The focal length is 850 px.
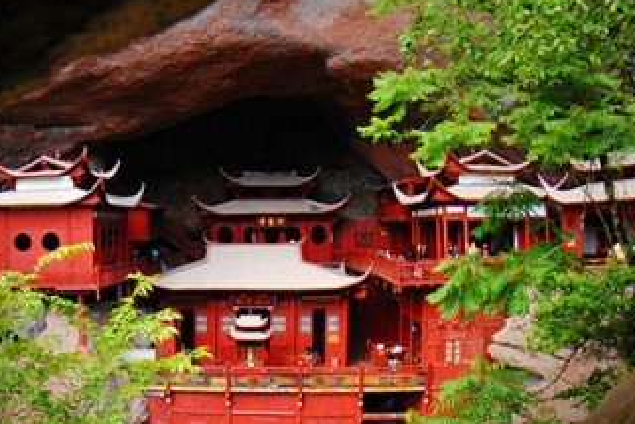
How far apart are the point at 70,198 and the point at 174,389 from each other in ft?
14.4

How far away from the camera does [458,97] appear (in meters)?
6.44

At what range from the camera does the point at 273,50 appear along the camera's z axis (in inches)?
656

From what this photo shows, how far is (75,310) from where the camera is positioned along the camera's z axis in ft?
17.5

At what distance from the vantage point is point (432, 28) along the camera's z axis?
6437mm

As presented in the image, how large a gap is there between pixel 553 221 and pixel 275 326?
546cm

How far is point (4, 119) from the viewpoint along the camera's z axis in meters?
17.6

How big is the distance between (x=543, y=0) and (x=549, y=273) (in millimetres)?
1749

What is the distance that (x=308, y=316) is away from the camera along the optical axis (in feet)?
54.5

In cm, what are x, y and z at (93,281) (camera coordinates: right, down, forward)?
(-429, 132, 1589)

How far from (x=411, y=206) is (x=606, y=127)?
11754 millimetres

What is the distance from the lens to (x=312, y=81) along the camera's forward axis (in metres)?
17.8

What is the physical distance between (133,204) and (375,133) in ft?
36.2

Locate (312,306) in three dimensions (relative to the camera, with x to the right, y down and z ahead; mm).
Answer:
(-148, 1819, 16619)

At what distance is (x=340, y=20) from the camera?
651 inches

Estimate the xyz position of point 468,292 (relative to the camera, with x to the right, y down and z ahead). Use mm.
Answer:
(1016, 564, 6203)

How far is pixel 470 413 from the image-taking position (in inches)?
240

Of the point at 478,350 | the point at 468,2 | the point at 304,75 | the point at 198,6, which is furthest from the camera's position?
the point at 304,75

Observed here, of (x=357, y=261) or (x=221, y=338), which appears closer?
(x=221, y=338)

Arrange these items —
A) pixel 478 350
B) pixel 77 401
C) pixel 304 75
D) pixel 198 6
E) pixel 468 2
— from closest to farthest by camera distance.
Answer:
pixel 198 6 < pixel 77 401 < pixel 468 2 < pixel 478 350 < pixel 304 75

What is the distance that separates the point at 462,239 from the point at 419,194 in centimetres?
120

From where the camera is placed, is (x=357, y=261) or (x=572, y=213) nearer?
(x=572, y=213)

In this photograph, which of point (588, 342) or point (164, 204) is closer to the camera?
point (588, 342)
